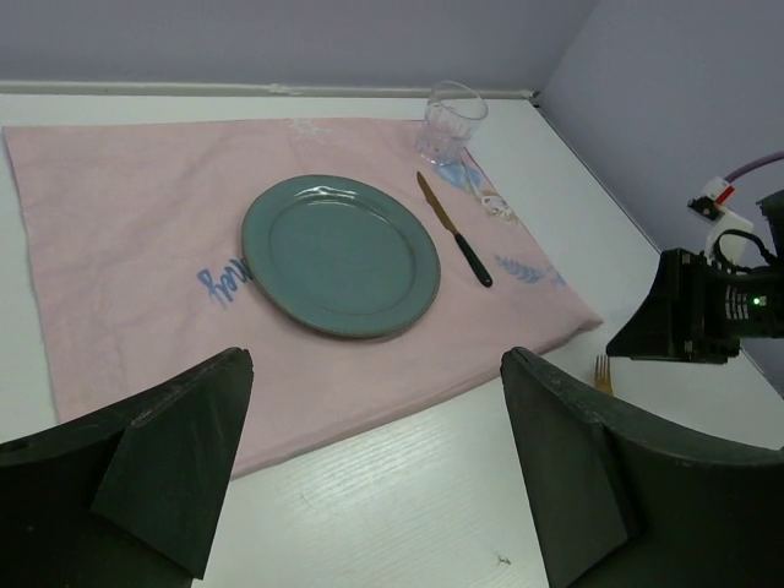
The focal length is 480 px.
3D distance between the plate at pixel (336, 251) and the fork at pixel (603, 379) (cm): 35
